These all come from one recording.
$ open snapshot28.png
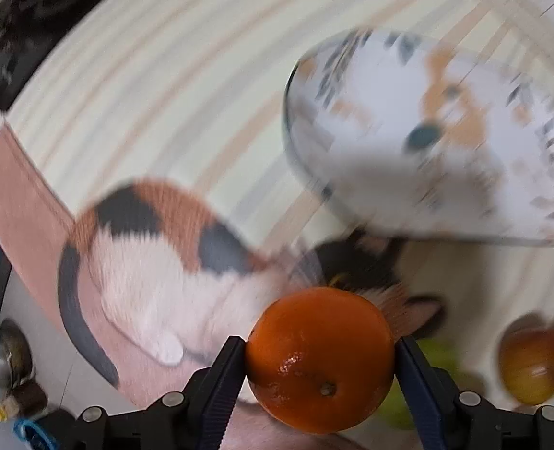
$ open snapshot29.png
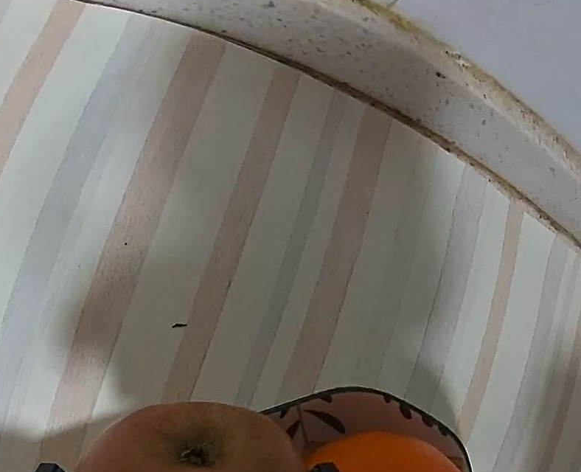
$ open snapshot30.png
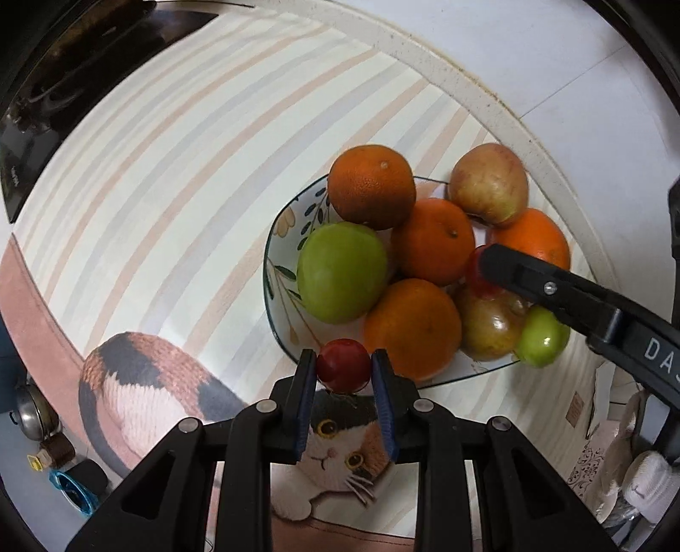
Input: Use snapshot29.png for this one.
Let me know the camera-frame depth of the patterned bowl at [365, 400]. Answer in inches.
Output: 6.0
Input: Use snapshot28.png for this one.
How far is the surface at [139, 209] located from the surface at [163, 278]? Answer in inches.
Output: 2.1
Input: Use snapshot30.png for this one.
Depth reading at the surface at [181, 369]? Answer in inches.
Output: 6.1
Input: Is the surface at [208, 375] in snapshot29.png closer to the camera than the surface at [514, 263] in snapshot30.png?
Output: No
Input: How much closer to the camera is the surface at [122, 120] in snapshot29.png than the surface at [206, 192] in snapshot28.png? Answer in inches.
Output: 1.3
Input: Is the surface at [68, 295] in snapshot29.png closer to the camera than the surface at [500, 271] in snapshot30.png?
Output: No
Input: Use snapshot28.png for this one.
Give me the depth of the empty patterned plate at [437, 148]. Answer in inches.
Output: 7.5
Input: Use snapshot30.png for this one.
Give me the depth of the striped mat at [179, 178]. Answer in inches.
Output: 6.6
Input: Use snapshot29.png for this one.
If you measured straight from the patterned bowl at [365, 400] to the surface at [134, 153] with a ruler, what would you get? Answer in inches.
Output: 4.9
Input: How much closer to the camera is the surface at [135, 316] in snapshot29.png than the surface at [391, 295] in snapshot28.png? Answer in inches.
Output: 1.1
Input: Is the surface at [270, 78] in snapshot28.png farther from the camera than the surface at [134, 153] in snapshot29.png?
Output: Yes
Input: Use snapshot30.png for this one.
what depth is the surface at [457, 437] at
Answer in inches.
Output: 2.3
